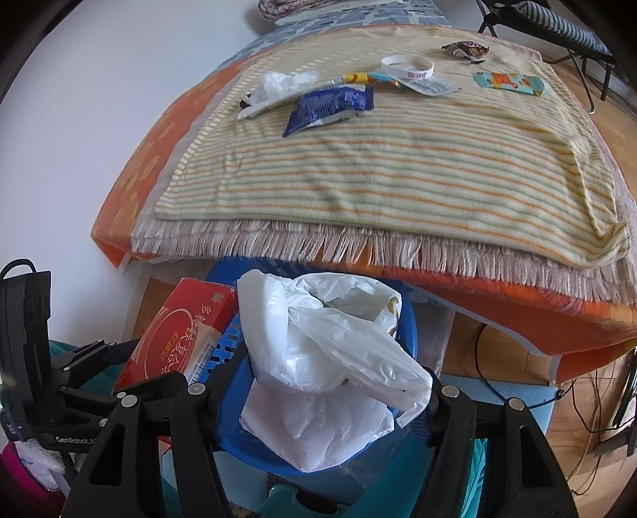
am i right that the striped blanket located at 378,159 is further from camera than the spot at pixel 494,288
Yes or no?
Yes

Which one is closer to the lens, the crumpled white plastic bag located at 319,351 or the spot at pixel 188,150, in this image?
crumpled white plastic bag located at 319,351

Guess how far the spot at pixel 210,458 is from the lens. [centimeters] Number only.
4.6

